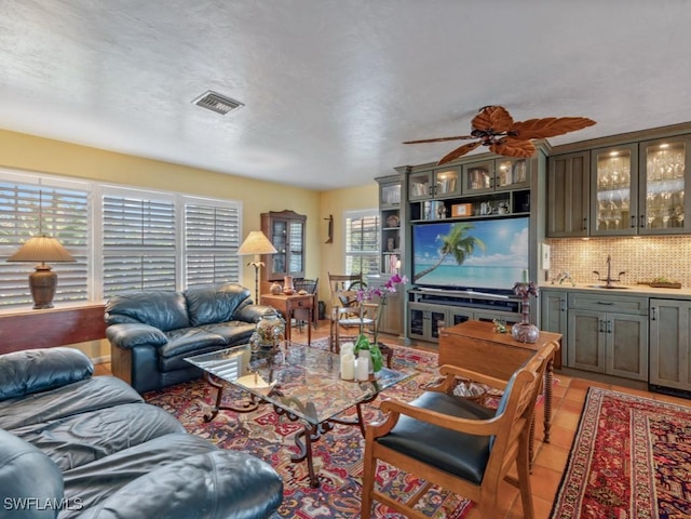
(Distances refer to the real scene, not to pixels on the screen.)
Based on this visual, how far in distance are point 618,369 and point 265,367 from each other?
3553 millimetres

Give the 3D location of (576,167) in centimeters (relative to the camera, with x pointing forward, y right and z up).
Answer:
(381, 267, 107)

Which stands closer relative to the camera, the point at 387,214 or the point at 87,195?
the point at 87,195

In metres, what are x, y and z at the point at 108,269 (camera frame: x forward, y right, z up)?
(4.11, -2.96, -0.13)

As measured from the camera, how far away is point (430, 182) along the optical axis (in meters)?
4.63

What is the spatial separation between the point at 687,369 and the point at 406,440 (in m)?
3.32

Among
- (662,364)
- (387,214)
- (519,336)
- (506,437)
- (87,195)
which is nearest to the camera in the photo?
(506,437)

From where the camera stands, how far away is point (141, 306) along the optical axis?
11.6 feet

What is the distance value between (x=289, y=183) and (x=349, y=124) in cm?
293

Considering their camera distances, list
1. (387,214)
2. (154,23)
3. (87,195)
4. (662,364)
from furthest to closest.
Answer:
(387,214)
(87,195)
(662,364)
(154,23)

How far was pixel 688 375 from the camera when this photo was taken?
3.07 m

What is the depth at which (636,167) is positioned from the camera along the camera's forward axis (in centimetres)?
347

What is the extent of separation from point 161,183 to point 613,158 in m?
5.56

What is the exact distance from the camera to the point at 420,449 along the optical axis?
4.75 ft

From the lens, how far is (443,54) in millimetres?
2090

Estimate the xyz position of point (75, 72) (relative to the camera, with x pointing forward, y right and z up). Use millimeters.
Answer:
(2316, -1904, 1311)

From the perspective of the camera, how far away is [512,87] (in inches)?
97.6

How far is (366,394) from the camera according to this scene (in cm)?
203

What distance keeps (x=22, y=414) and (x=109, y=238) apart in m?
2.96

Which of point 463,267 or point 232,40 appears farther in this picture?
point 463,267

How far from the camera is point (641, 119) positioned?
3.07 metres

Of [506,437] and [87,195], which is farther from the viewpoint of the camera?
[87,195]

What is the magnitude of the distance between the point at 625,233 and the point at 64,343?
242 inches
